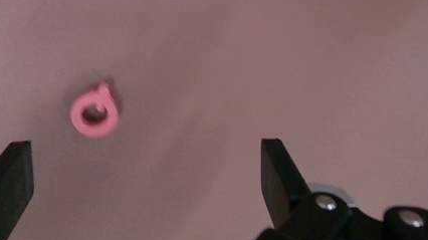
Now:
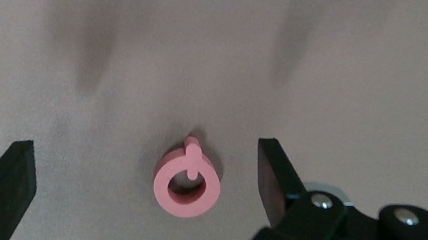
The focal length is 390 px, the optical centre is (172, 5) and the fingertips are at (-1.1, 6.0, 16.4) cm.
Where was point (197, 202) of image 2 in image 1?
[100, 127]
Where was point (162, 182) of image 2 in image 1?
[77, 110]
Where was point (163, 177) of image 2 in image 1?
[78, 106]
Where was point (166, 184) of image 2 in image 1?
[80, 112]
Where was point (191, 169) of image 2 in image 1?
[99, 103]
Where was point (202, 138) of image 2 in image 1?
[111, 83]
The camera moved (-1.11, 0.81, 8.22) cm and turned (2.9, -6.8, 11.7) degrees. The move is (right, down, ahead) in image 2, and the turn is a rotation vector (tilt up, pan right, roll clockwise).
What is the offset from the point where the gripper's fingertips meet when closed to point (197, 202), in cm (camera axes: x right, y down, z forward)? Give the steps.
Same point in image 1: (100, 127)
Lens distortion: small
Corrected for the turn = (100, 127) rotated by (-2.9, 6.8, -11.7) degrees = (174, 155)
Disparity in y = 155 - 202 = -47 px
Pixels from centre = 155 - 5 = 150 px
Depth = (focal length * move down - pixels from centre * move ahead) / disparity = (390 * 0.81 - 150 * 8.22) / (-47) = (315.9 - 1233) / (-47) = -917.1 / (-47) = 19.5 cm
Right of the camera = (x - centre x) * depth / focal length = (197 - 172) * 19.5 / 390 = 1.2 cm
Down from the camera = (y - centre y) * depth / focal length = (202 - 5) * 19.5 / 390 = 9.8 cm
Offset = (right, down, depth) - fingertips = (1.2, 9.8, 19.5) - (-1.1, 6.0, 16.4) = (2.3, 3.8, 3.1) cm
Would closing now pinch that exact spot? no
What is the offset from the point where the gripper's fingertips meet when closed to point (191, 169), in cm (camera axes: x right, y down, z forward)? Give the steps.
Same point in image 1: (99, 103)
Lens distortion: small
Corrected for the turn = (99, 103) rotated by (-2.9, 6.8, -11.7) degrees = (168, 131)
Disparity in y = 131 - 169 = -38 px
Pixels from centre = 131 - 5 = 126 px
Depth = (focal length * move down - pixels from centre * move ahead) / disparity = (390 * 0.81 - 126 * 8.22) / (-38) = (315.9 - 1035.72) / (-38) = -719.82 / (-38) = 18.9 cm
Right of the camera = (x - centre x) * depth / focal length = (191 - 172) * 18.9 / 390 = 0.9 cm
Down from the camera = (y - centre y) * depth / focal length = (169 - 5) * 18.9 / 390 = 7.9 cm
Offset = (right, down, depth) - fingertips = (0.9, 7.9, 18.9) - (-1.1, 6.0, 16.4) = (2.0, 1.9, 2.5) cm
Would closing now pinch that exact spot? no
